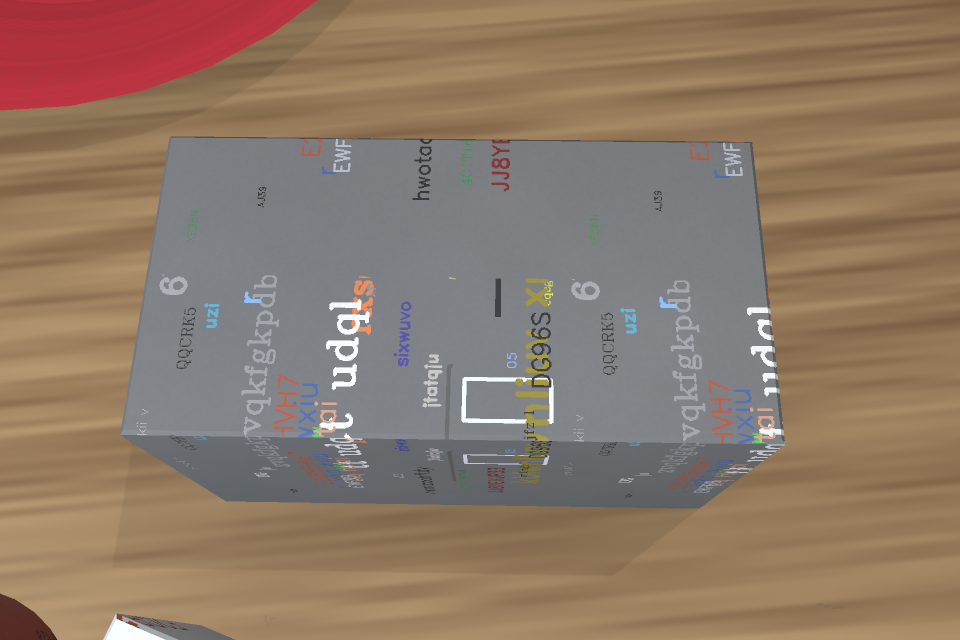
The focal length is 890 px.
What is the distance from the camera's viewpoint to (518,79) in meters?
0.278

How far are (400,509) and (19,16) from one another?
196 millimetres

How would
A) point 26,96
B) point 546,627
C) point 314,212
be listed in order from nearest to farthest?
point 314,212, point 546,627, point 26,96

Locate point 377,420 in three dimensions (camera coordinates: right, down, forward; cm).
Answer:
(-1.9, 1.8, 16.4)

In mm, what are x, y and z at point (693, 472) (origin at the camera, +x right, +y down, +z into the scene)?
(45, 32, 186)

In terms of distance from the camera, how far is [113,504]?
0.231 m

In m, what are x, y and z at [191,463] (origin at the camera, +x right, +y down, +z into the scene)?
(-0.060, 0.030, 0.186)

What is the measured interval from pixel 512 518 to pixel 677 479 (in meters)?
0.052

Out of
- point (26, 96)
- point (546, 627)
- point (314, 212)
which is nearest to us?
point (314, 212)

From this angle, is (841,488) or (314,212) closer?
(314,212)

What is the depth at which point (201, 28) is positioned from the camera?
268mm

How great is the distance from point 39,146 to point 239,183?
0.125 meters

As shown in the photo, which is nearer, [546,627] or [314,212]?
[314,212]

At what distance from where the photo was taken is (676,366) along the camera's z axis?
167 mm

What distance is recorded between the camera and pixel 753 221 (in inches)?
6.99

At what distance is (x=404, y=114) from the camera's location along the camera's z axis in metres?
0.273

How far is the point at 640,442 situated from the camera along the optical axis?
0.162m

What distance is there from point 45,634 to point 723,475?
16.0cm

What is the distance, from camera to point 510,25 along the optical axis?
28.5cm

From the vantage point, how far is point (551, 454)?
0.567 ft
